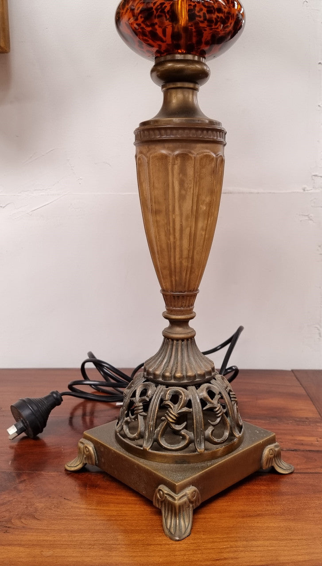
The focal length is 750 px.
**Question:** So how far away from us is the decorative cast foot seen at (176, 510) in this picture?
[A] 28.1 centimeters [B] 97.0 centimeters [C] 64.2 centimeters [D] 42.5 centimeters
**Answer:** C

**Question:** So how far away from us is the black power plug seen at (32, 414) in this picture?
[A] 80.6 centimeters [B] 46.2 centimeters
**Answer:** A

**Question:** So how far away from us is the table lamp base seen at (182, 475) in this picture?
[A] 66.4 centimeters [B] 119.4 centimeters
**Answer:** A

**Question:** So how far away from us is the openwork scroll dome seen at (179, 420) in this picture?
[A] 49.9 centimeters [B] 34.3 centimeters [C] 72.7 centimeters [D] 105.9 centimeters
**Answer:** C

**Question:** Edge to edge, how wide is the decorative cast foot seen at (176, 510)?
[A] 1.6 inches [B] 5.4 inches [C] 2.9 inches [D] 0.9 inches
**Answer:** A

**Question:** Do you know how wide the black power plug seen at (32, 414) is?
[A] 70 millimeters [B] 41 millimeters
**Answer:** B

